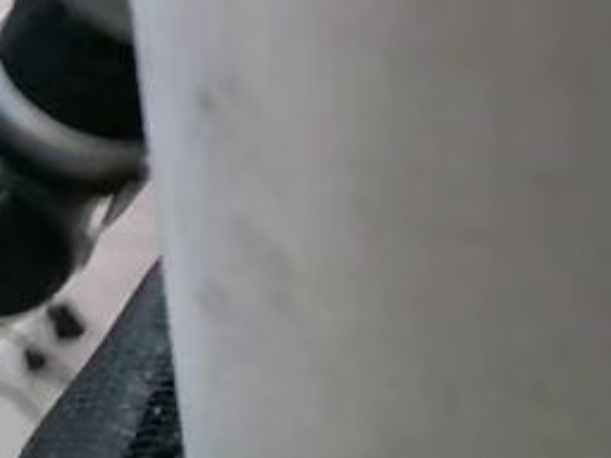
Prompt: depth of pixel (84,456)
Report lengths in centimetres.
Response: 7 centimetres.

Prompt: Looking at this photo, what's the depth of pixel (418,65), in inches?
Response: 2 inches.

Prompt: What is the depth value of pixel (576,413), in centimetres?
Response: 5 centimetres.

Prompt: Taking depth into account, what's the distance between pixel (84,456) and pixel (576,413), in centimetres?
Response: 3 centimetres.

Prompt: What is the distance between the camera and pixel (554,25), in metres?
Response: 0.04 metres.

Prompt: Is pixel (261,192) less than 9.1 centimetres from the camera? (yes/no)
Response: Yes.

